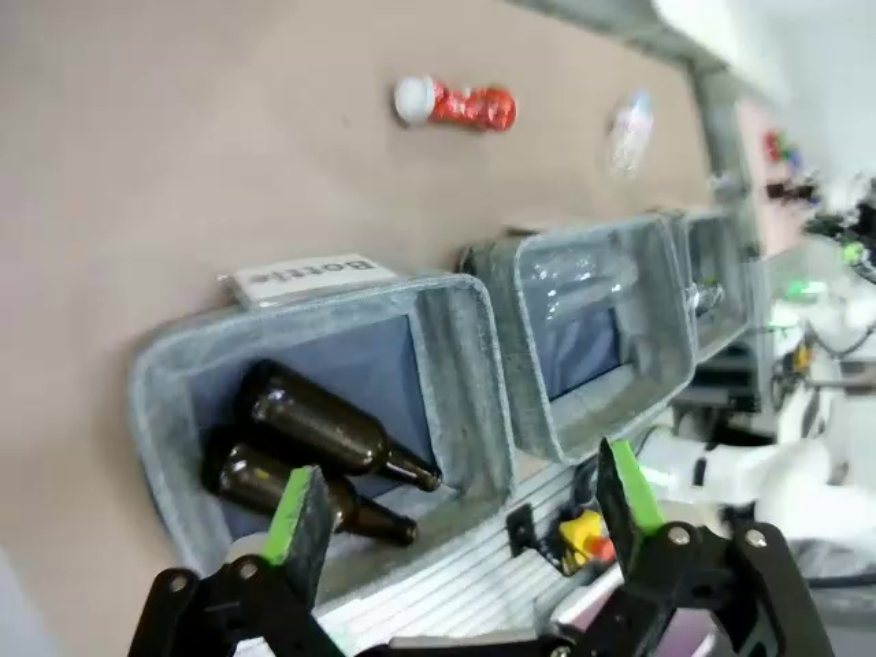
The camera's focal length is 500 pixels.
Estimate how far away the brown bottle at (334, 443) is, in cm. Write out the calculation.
Actual size ~ 5.1 cm
Edges: (323, 465), (355, 407)
Size in pixels = sqrt((355 - 323)**2 + (465 - 407)**2) = 66 px
Distance = focal length * actual size / size in pixels = 500 * 5.1 / 66 = 38.6 cm
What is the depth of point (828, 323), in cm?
153.3
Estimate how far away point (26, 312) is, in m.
0.265
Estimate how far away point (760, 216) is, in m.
1.493
